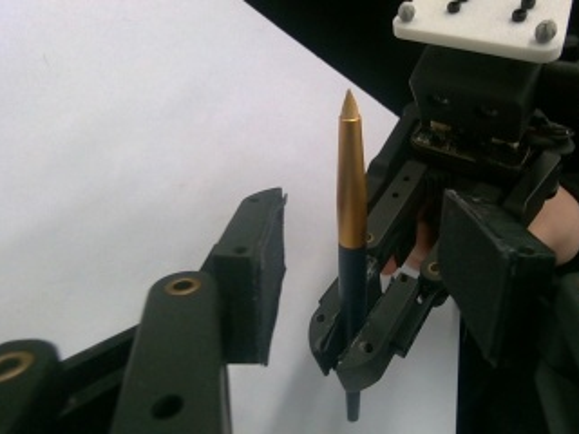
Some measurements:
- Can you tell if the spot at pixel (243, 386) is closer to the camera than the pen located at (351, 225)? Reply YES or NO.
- NO
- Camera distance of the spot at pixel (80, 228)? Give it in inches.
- Approximately 8.5 in.
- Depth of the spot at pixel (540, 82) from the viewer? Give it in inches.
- 5.7 in.
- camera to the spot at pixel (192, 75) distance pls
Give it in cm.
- 35.2 cm from the camera.
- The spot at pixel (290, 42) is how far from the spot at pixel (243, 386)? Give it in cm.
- Around 42.5 cm.
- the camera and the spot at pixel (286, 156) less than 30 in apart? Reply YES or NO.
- YES
